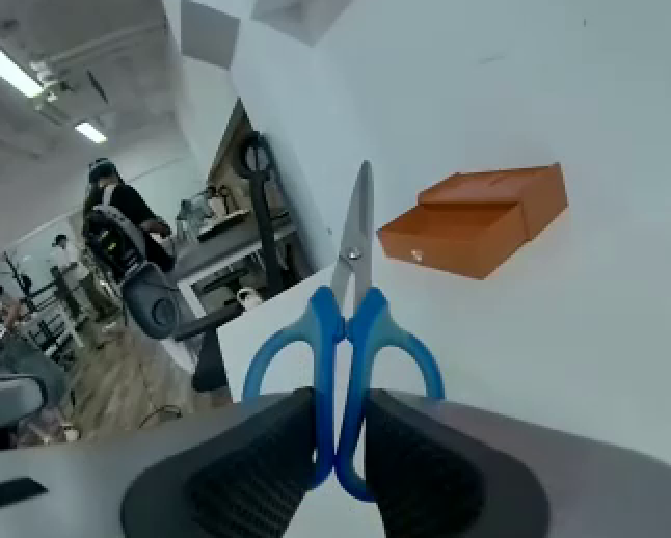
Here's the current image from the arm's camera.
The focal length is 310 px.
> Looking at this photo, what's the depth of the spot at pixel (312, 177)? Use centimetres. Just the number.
102.0
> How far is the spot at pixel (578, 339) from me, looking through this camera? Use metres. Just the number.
0.259
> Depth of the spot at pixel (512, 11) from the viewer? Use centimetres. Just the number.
38.3
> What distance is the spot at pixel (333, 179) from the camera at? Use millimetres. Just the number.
1049
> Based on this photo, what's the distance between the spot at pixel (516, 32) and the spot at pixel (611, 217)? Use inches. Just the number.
13.8
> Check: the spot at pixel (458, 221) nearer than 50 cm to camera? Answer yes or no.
No.
